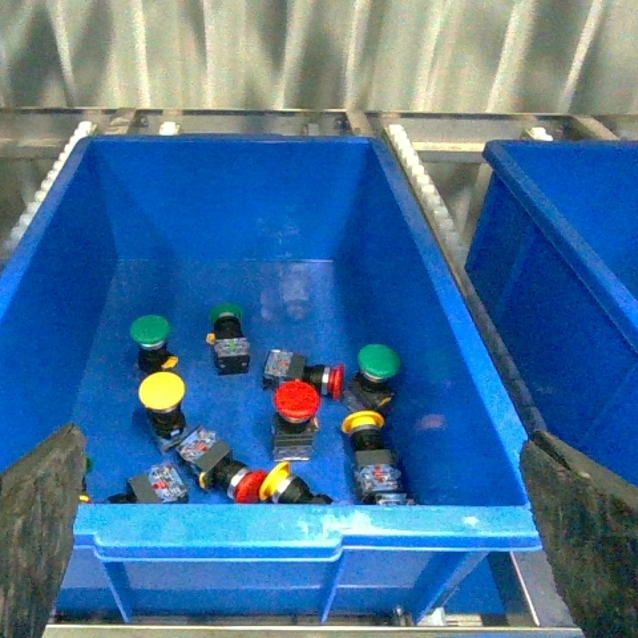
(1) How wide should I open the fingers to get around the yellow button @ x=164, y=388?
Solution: 3.9 cm
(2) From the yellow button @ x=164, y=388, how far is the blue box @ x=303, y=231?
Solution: 35.1 cm
